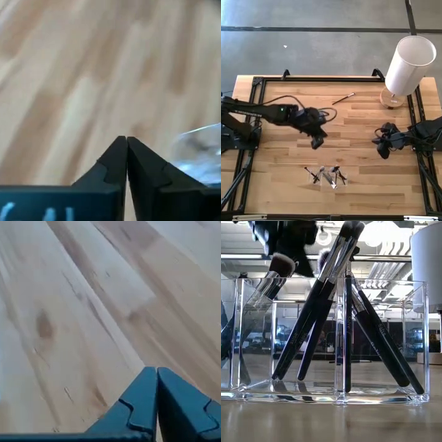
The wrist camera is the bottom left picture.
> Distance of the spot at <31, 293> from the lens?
12.5 inches
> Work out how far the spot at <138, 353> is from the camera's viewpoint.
8.8 inches
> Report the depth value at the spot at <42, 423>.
9.5 inches
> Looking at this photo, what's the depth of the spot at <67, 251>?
12.5 inches
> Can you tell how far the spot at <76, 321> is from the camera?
10.6 inches
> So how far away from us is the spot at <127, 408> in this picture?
2.7 inches
